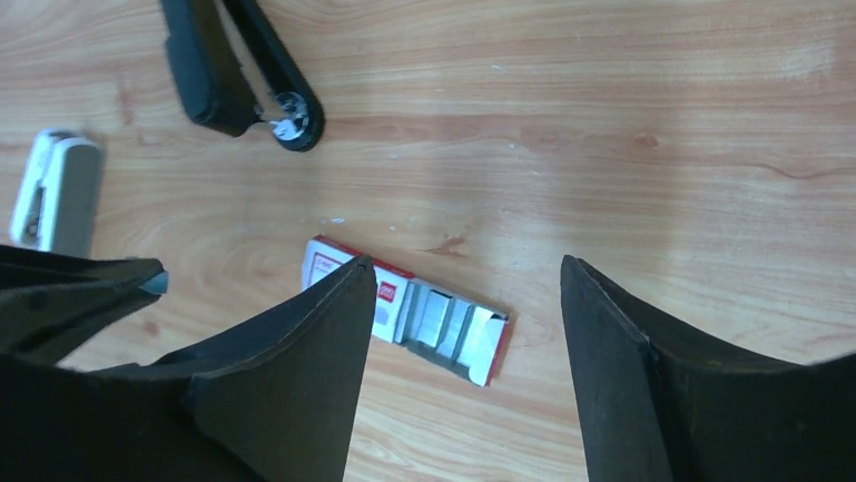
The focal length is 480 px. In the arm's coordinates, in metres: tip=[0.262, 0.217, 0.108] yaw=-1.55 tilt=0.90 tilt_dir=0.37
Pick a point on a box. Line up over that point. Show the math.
Box: at (434, 321)
Where the gripper would land: (534, 239)
Gap right in the picture ≈ -0.052 m
Gap up in the picture ≈ -0.045 m
Picture right, in the arm's axes = (cos(yaw), sin(yaw)) = (cos(-1.55), sin(-1.55)) = (0.021, -1.000)
Picture up, in the arm's axes = (-sin(yaw), cos(yaw)) = (1.000, 0.021)
Move = gap right × picture right + gap up × picture up = -0.052 × (0.021, -1.000) + (-0.045) × (1.000, 0.021) = (-0.046, 0.051) m
New position = tip + move = (0.262, 0.217) + (-0.046, 0.051) = (0.216, 0.268) m
Distance to move = √((-0.046)² + 0.051²) = 0.069 m
Lined up to begin with (within 0.02 m)? 0.069 ≥ 0.02, so no
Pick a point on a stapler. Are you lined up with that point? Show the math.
Stapler: at (230, 100)
Where the gripper would land: (534, 239)
Gap right in the picture ≈ -0.134 m
Gap up in the picture ≈ 0.069 m
Picture right, in the arm's axes = (cos(yaw), sin(yaw)) = (cos(-1.55), sin(-1.55)) = (0.021, -1.000)
Picture up, in the arm's axes = (-sin(yaw), cos(yaw)) = (1.000, 0.021)
Move = gap right × picture right + gap up × picture up = -0.134 × (0.021, -1.000) + 0.069 × (1.000, 0.021) = (0.066, 0.135) m
New position = tip + move = (0.262, 0.217) + (0.066, 0.135) = (0.328, 0.352) m
Distance to move = √(0.066² + 0.135²) = 0.150 m
Lined up (within 0.02 m)? 0.150 ≥ 0.02, so no
